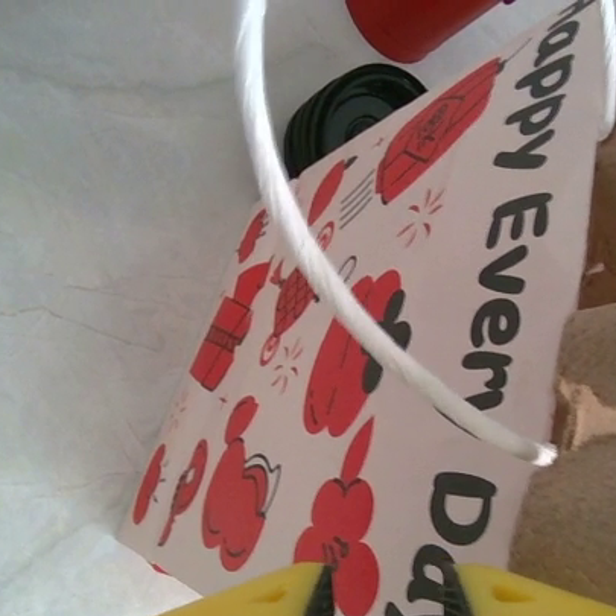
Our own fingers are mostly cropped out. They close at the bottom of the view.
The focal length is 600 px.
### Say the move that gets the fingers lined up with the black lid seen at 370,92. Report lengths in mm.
8 mm left, 64 mm up

